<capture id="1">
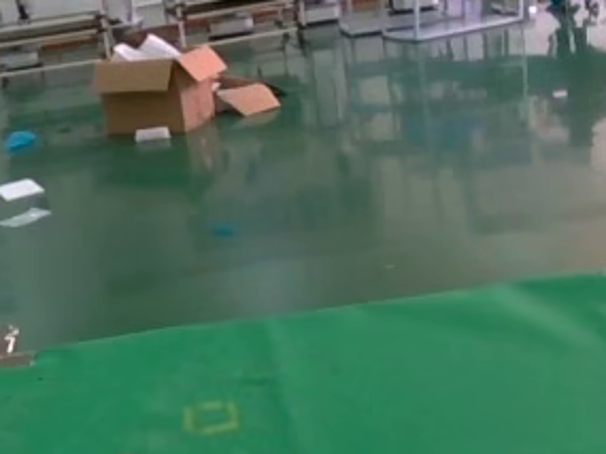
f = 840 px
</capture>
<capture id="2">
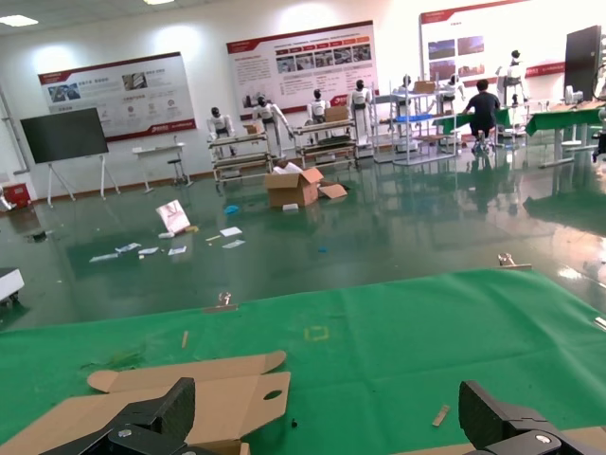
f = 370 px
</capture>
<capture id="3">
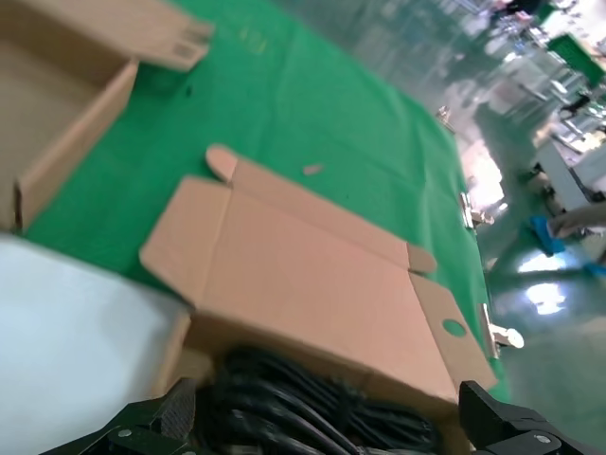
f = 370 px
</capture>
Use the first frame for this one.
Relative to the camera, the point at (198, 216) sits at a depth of 343 centimetres.
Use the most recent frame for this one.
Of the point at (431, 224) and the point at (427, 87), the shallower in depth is the point at (431, 224).
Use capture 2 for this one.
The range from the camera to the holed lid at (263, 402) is 44 centimetres.
